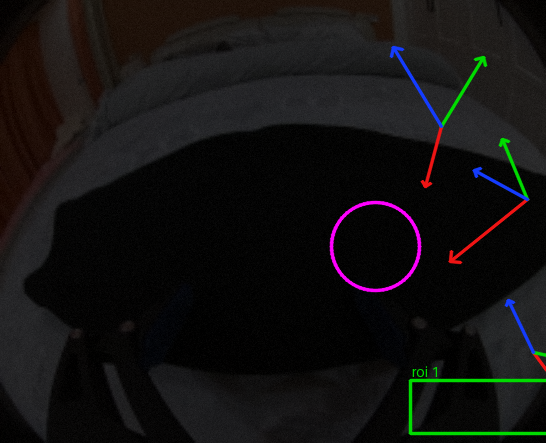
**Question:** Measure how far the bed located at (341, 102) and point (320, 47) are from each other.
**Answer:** 47.5 cm.

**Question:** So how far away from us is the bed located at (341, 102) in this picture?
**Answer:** 34.5 cm.

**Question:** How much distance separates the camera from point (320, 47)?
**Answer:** 56.9 cm.

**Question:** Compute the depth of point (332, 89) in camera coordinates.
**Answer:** 42.3 cm.

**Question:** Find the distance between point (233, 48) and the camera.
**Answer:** 90.6 cm.

